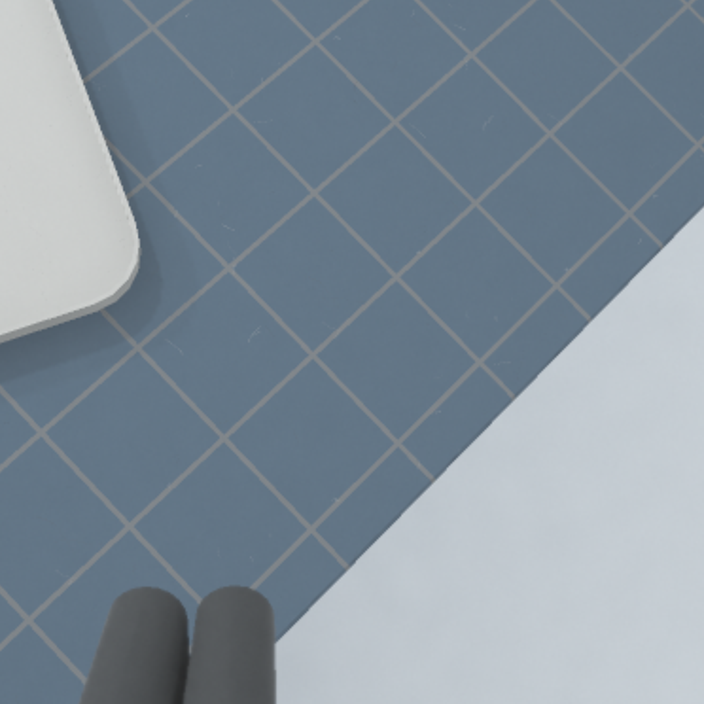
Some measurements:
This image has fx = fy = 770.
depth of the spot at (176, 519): 12.3 inches
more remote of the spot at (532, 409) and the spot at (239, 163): the spot at (532, 409)
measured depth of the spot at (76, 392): 12.4 inches
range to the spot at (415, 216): 14.4 inches
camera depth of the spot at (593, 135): 15.6 inches
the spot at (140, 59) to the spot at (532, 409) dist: 40.8 inches
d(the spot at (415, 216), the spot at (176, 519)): 6.9 inches
